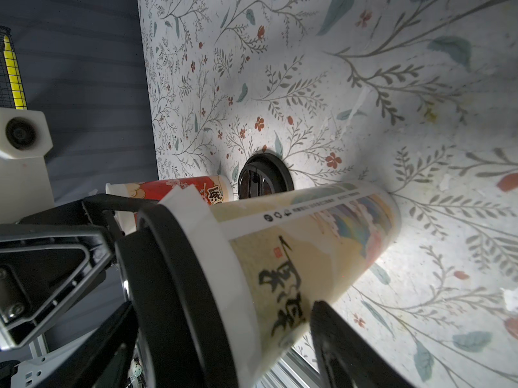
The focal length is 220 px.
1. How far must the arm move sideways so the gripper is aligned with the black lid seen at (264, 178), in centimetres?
4.1 cm right
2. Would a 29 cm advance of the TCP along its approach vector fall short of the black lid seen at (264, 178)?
no
